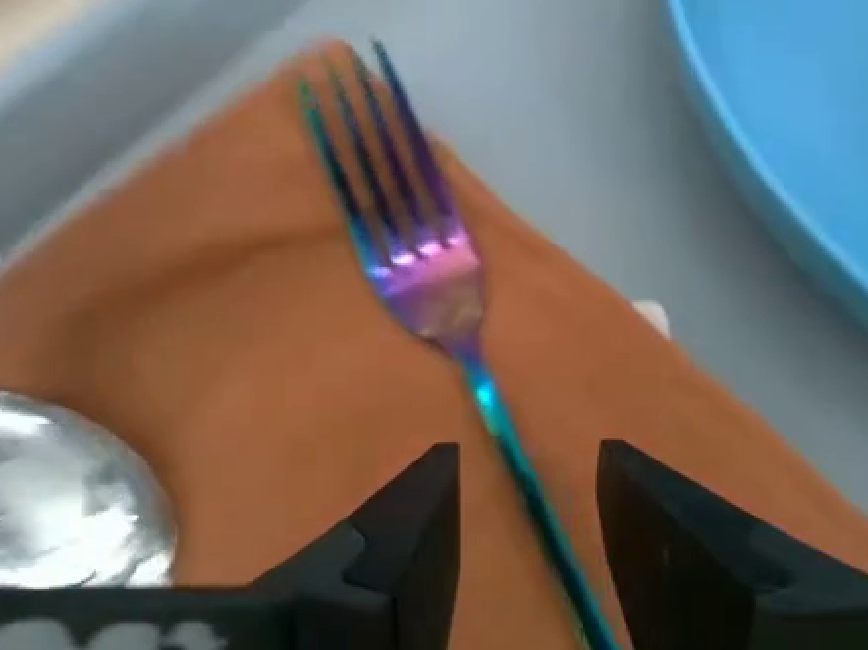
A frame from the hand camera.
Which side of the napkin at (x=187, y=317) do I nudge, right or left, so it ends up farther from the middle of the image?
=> right
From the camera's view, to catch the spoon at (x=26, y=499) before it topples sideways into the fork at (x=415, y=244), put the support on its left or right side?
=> right
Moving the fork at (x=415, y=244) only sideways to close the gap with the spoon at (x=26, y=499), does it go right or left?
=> left
